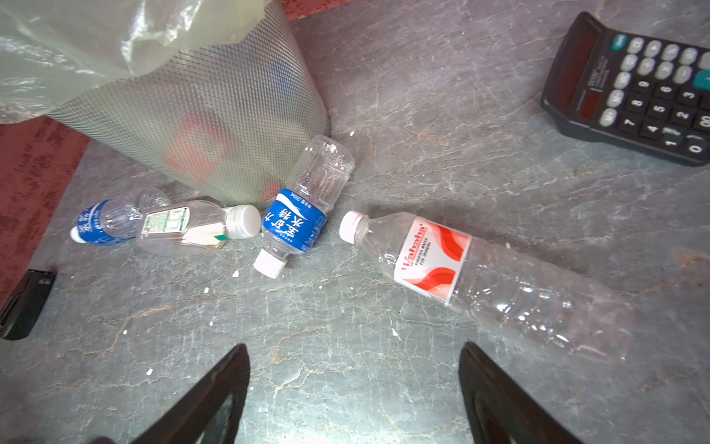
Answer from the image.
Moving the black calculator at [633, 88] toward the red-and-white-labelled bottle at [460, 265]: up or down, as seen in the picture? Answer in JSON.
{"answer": "down"}
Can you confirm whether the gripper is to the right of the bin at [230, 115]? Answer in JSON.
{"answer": true}
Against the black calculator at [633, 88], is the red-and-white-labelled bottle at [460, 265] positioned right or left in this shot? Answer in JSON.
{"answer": "left"}
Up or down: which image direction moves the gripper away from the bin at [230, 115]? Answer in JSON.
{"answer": "down"}
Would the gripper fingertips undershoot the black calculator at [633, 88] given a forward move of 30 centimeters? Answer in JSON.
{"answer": false}
